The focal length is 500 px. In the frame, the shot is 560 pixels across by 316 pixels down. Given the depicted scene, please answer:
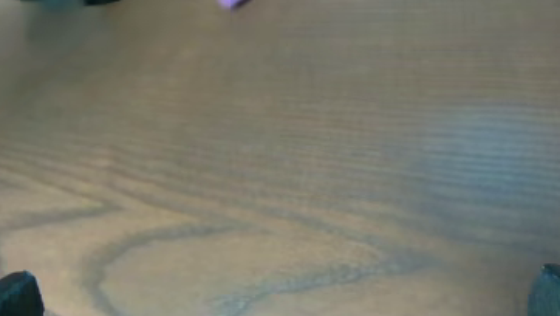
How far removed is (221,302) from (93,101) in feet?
0.635

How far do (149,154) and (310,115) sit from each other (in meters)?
0.113

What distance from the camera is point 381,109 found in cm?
29.8

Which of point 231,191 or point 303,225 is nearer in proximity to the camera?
point 303,225

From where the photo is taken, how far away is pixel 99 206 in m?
0.332

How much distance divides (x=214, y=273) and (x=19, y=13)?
34.5 cm

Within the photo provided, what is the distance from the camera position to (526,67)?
28.1cm

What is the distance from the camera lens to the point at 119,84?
37.8 centimetres

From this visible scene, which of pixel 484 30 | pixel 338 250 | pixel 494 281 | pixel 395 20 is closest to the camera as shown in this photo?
pixel 494 281

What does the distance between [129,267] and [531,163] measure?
9.14 inches

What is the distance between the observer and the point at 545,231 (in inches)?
9.50

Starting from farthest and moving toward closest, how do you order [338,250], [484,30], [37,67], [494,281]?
[37,67]
[484,30]
[338,250]
[494,281]

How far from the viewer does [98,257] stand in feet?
1.031

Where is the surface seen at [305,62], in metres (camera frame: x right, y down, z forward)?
(0.017, -0.064, 0.332)

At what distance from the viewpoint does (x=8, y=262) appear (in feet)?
1.097

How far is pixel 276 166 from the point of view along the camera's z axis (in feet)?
0.995

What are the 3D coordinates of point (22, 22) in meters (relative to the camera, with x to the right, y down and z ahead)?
(-0.241, -0.127, 0.459)

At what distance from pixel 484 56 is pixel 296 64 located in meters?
0.117

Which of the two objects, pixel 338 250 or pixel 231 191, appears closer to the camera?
pixel 338 250

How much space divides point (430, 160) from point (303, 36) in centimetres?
12.7

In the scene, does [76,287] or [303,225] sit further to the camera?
[76,287]

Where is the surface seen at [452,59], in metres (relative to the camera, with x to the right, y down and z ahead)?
(0.103, -0.059, 0.299)

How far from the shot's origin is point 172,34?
38.5cm
